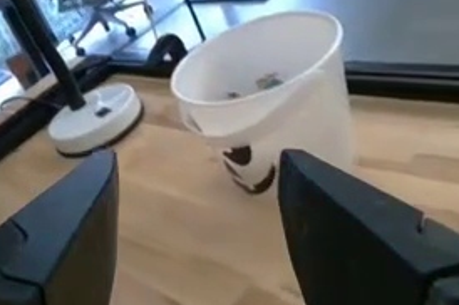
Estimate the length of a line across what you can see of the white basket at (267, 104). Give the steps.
Physical size ≈ 12.7 cm
Edges: (187, 125), (345, 81)
Apparent size = √((345 - 187)² + (125 - 81)²) = 164 px
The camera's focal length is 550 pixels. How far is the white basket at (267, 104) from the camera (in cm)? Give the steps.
Distance from the camera = focal length · physical size / apparent size = 550 · 12.7 / 164 = 42.6 cm
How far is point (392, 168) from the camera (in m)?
0.438
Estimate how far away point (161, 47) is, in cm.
79.7
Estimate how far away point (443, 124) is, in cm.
45.7
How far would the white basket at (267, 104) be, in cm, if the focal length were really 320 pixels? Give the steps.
Distance from the camera = focal length · physical size / apparent size = 320 · 12.7 / 164 = 24.8 cm
